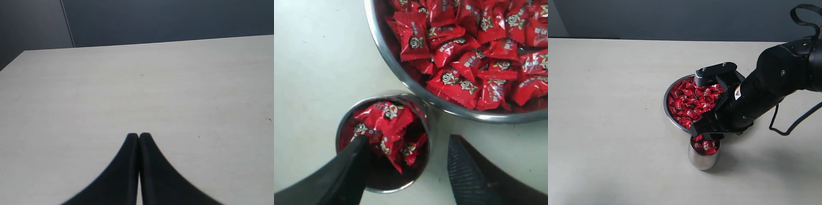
What is the Euclidean distance from the gripper fingertips to the red candies seen at <458, 81>, in meters? Digits only. 0.095
What's the left-right, up-down, front-back correction to get the jaws on the steel bowl seen at <386, 51>, in meters? Digits only. Count right and down and forward as positive. [-0.019, -0.042, 0.084]
